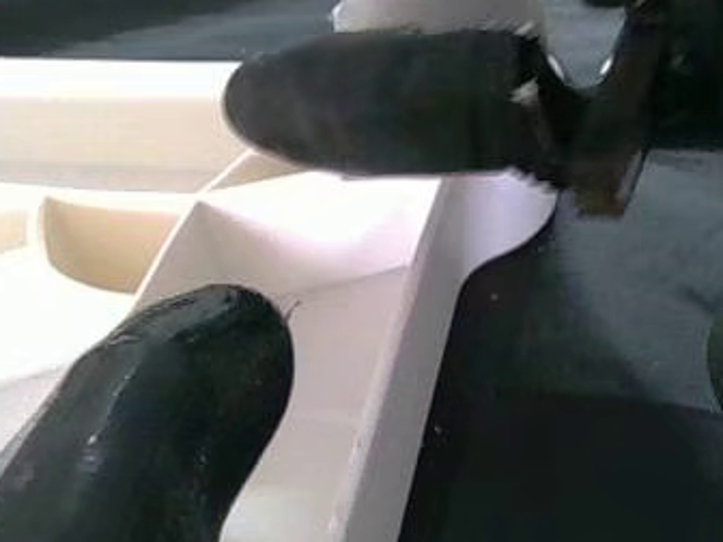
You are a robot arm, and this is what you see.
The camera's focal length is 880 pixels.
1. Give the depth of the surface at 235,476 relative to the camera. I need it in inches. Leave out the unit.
3.3
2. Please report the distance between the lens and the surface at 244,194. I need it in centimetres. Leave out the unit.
17.8
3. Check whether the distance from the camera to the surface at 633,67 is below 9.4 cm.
no
